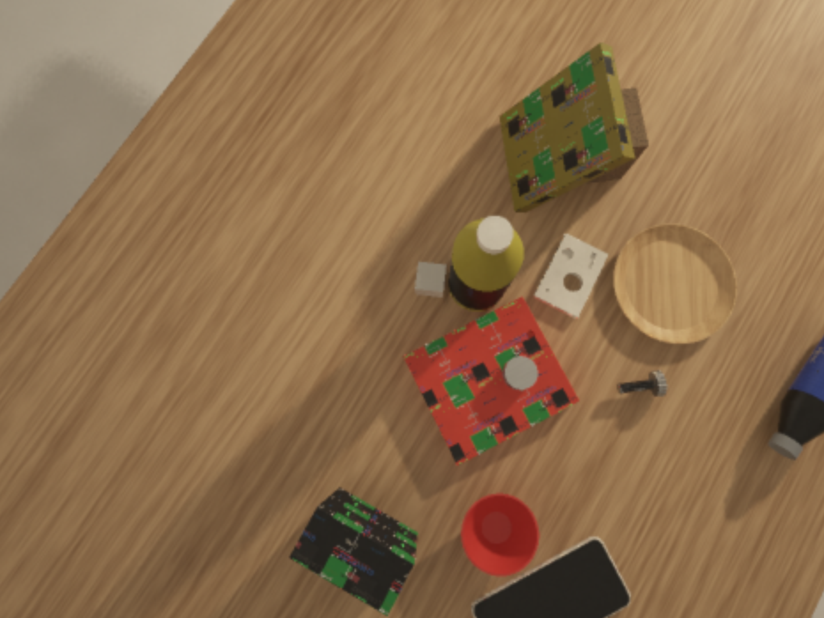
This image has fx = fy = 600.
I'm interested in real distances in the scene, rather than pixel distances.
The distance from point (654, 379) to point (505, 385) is 166 mm.
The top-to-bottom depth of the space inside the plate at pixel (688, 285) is 11 mm.
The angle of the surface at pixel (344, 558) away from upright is 90 degrees.
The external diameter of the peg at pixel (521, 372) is 35 mm.
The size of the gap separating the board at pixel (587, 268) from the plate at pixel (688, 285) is 12 mm.
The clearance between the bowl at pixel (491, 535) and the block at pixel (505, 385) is 42 mm.
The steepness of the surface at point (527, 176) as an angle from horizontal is 57 degrees.
